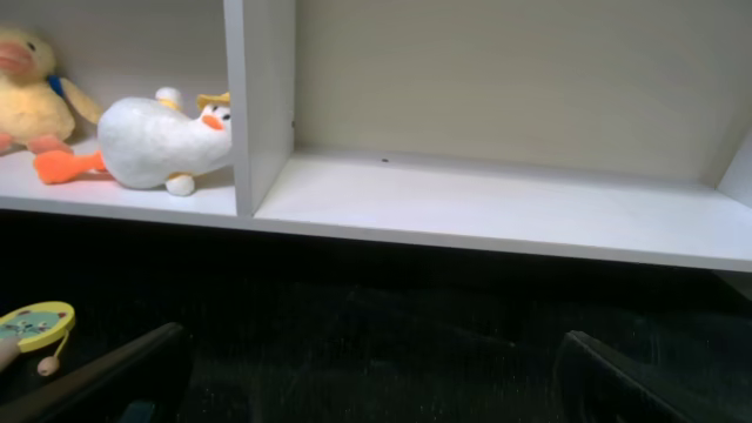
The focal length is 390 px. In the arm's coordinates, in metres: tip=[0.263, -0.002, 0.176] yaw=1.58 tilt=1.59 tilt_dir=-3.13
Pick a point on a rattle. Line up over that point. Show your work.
Rattle: pixel (38, 324)
Spot straight below the gripper: below the image
Error right in the image ≈ -0.243 m
Error up in the image ≈ 0.136 m
Image right, in the arm's axes = (cos(yaw), sin(yaw)) = (cos(1.58), sin(1.58)) = (-0.009, 1.000)
Image up, in the arm's axes = (-sin(yaw), cos(yaw)) = (-1.000, -0.009)
Move = error right × image right + error up × image up = -0.243 × (-0.009, 1.000) + 0.136 × (-1.000, -0.009) = (-0.134, -0.244) m
New position = tip + move = (0.263, -0.002) + (-0.134, -0.244) = (0.129, -0.246) m
Length of the move = √((-0.134)² + (-0.244)²) = 0.278 m
Lined up to begin with (within 0.02 m)? 0.278 ≥ 0.02, so no
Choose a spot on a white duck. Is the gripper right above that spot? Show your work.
White duck: pixel (162, 148)
Spot straight below the gripper: below the image
Error right in the image ≈ -0.170 m
Error up in the image ≈ 0.215 m
Image right, in the arm's axes = (cos(yaw), sin(yaw)) = (cos(1.58), sin(1.58)) = (-0.009, 1.000)
Image up, in the arm's axes = (-sin(yaw), cos(yaw)) = (-1.000, -0.009)
Move = error right × image right + error up × image up = -0.170 × (-0.009, 1.000) + 0.215 × (-1.000, -0.009) = (-0.213, -0.172) m
New position = tip + move = (0.263, -0.002) + (-0.213, -0.172) = (0.050, -0.174) m
Length of the move = √((-0.213)² + (-0.172)²) = 0.274 m
Lined up (within 0.02 m)? 0.274 ≥ 0.02, so no
